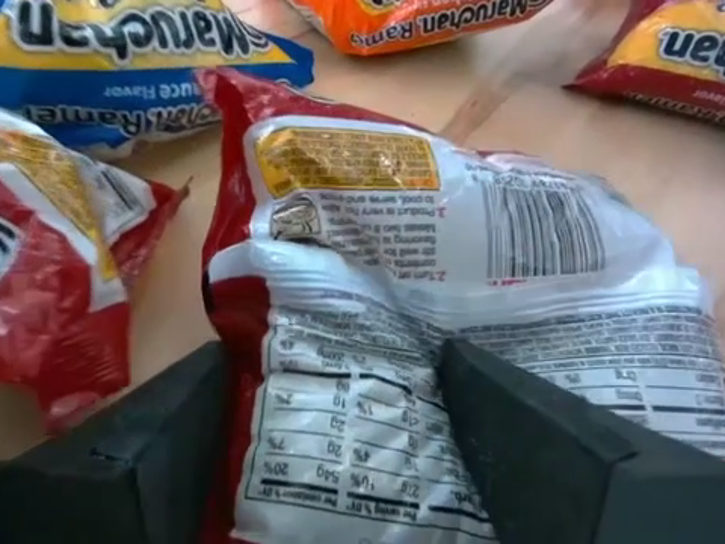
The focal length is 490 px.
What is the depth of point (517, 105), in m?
0.227
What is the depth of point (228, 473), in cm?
8.2
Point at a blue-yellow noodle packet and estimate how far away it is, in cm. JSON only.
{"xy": [85, 62], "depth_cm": 13.4}
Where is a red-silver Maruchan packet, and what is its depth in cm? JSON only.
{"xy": [397, 242], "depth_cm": 9.6}
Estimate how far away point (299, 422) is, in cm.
8.1
